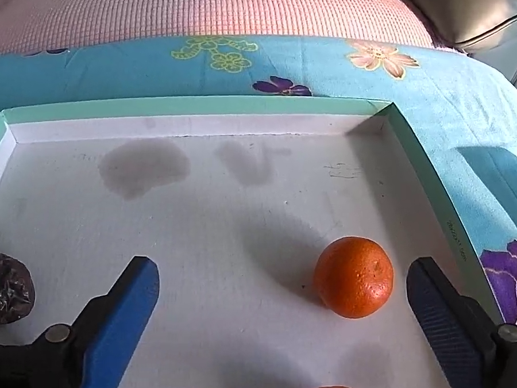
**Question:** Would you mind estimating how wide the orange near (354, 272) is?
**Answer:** 3.7 cm.

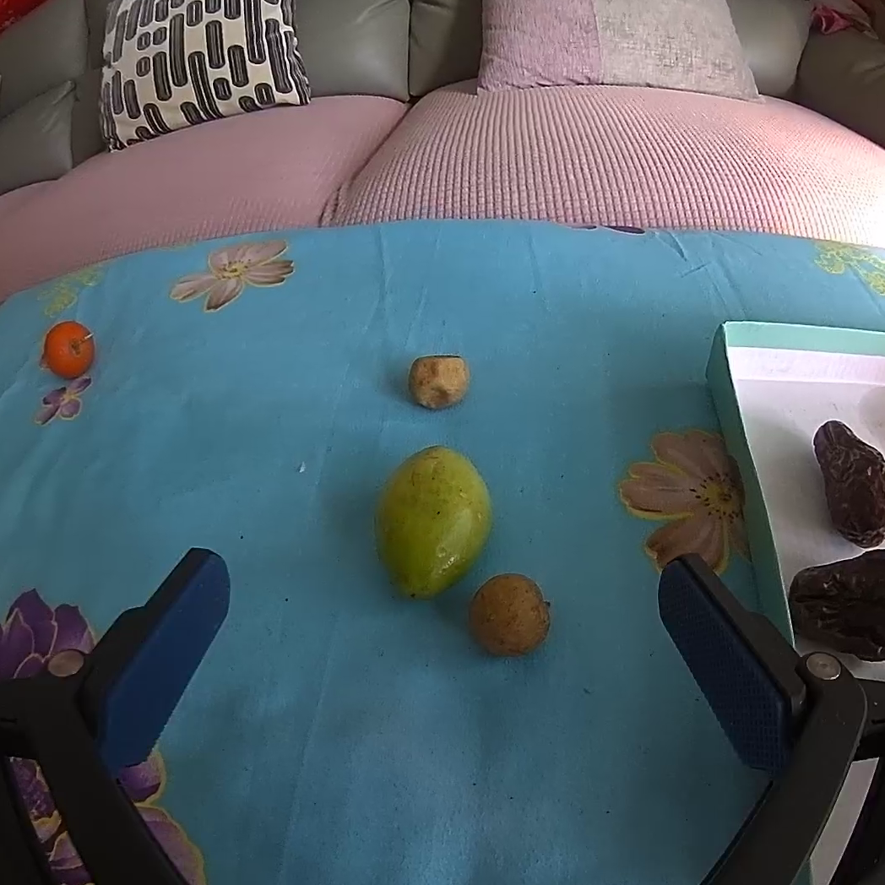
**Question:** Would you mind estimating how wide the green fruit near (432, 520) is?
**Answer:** 4.1 cm.

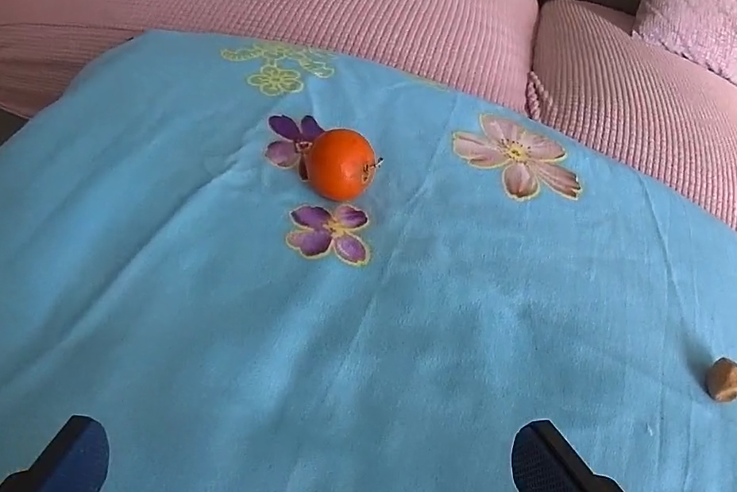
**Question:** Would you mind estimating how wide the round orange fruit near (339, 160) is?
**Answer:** 3.4 cm.

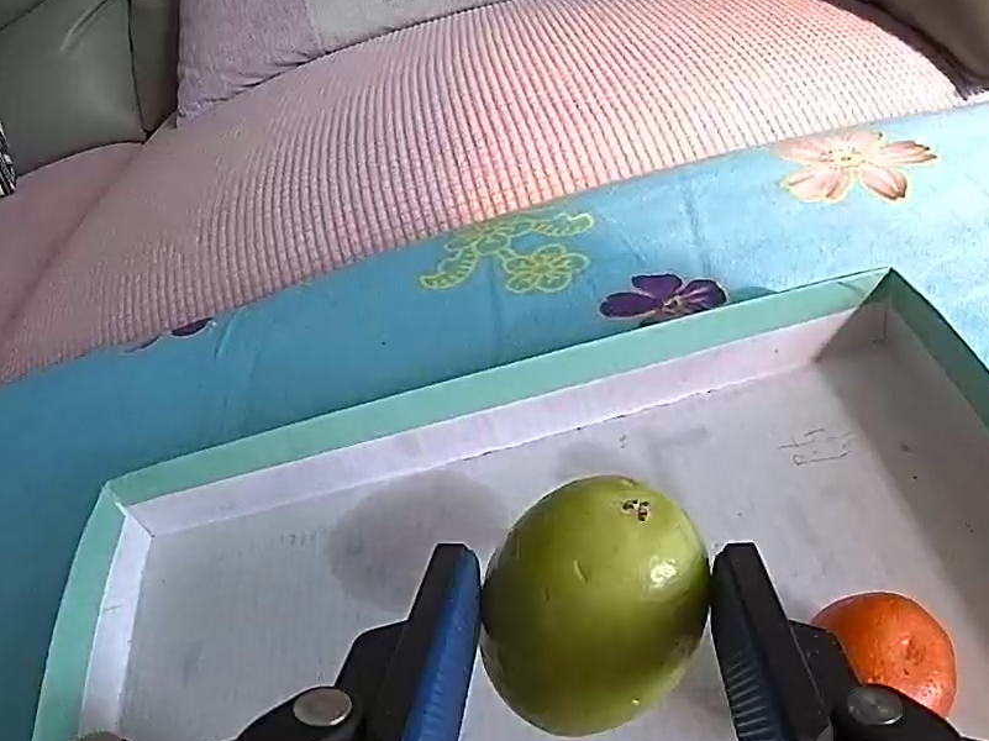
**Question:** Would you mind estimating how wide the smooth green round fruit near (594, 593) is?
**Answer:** 3.5 cm.

